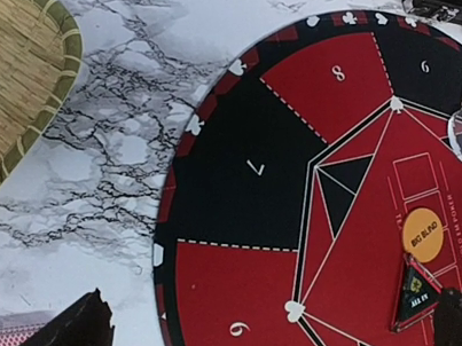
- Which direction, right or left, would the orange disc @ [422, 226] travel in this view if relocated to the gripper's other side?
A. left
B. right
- A.
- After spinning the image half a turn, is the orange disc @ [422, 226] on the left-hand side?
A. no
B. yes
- B.
